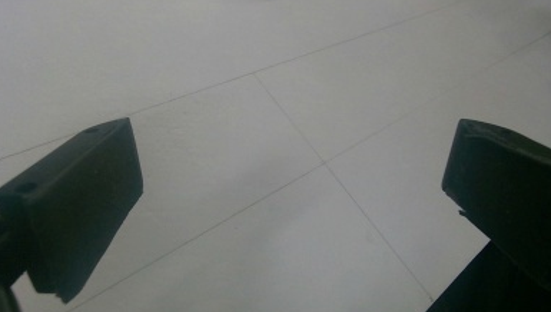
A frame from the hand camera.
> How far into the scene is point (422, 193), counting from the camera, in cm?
22.8 centimetres.
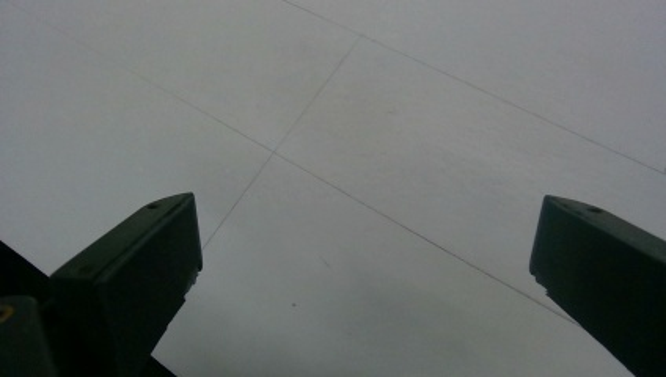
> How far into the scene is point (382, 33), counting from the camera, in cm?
20.9 centimetres.
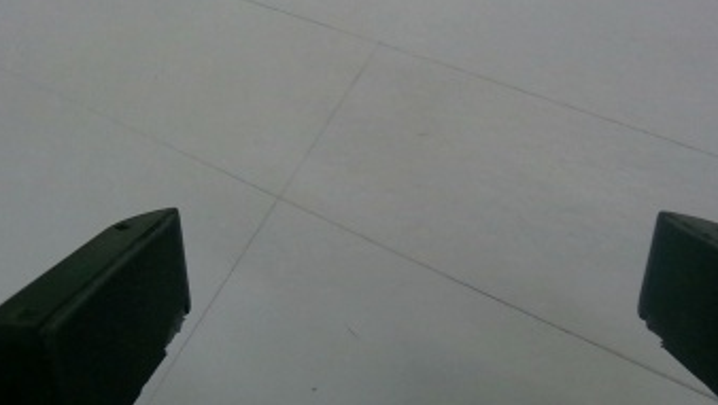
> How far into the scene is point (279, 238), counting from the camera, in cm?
18.9 centimetres.
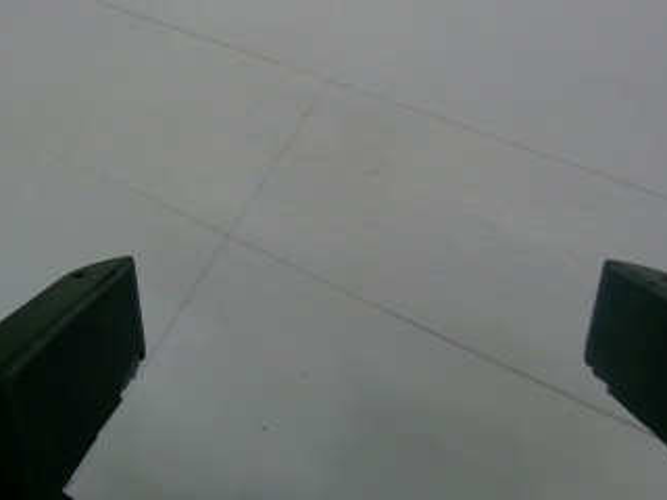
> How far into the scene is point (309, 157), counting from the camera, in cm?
20.5 centimetres.
